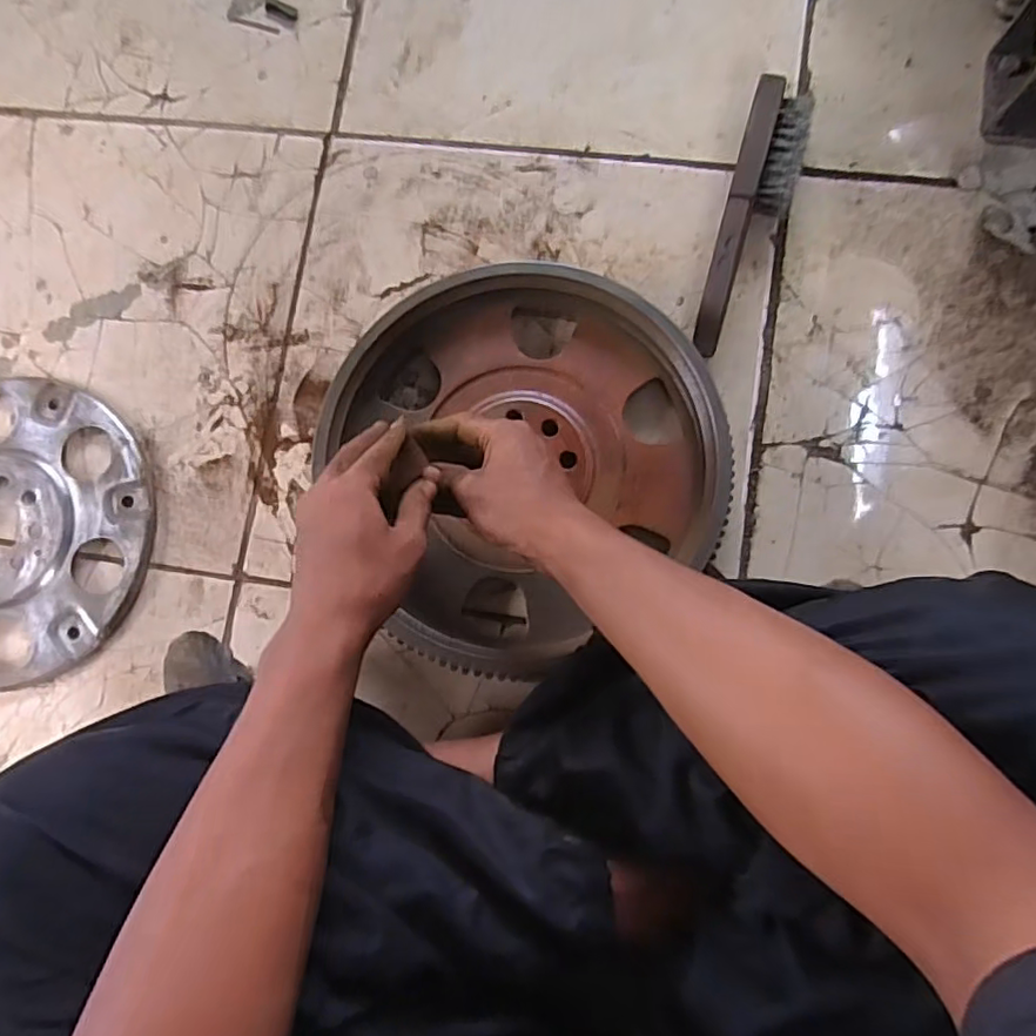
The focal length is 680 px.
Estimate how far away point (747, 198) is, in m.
0.530
